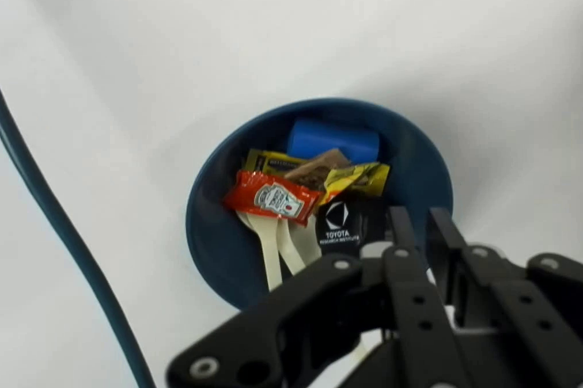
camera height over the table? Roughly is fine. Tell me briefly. The camera is 11 inches above the table.
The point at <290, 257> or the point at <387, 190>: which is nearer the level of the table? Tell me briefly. The one that's lower is the point at <387, 190>.
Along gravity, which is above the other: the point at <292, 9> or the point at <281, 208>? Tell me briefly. Of the point at <292, 9> and the point at <281, 208>, the point at <281, 208> is higher.
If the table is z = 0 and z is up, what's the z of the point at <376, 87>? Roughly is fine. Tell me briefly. Relative to the table, the height of the point at <376, 87> is 0 inches.
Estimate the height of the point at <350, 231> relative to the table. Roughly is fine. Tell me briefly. The point at <350, 231> is 2 inches above the table.
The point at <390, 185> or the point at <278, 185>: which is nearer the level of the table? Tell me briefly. Of the point at <390, 185> and the point at <278, 185>, the point at <390, 185> is lower.
